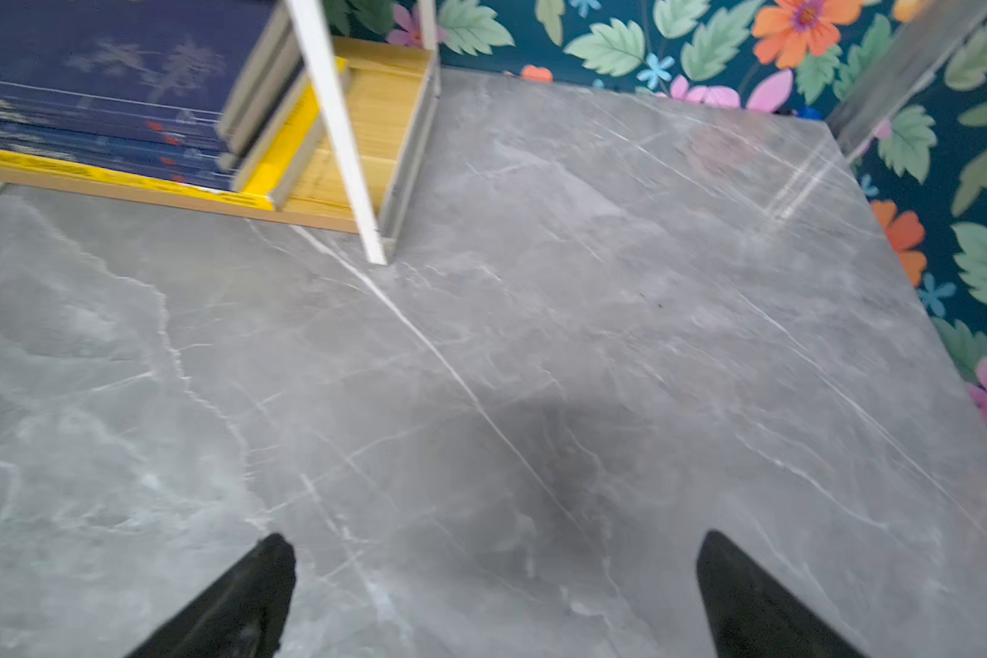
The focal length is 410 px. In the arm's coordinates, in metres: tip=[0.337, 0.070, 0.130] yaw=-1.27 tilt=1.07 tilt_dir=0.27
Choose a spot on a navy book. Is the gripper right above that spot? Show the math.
Navy book: pixel (125, 50)
Spot straight below the gripper: (474, 586)
Gap right in the picture ≈ -0.204 m
Gap up in the picture ≈ 0.240 m
Picture right, in the arm's axes = (cos(yaw), sin(yaw)) = (cos(-1.27), sin(-1.27)) = (0.296, -0.955)
Picture up, in the arm's axes = (-sin(yaw), cos(yaw)) = (0.955, 0.296)
Move = gap right · picture right + gap up · picture up = -0.204 · (0.296, -0.955) + 0.240 · (0.955, 0.296) = (0.169, 0.266) m
Target = tip + move = (0.337, 0.070) + (0.169, 0.266) = (0.506, 0.336) m
Length of the move = √(0.169² + 0.266²) = 0.315 m
Lined up (within 0.02 m)? 0.315 ≥ 0.02, so no
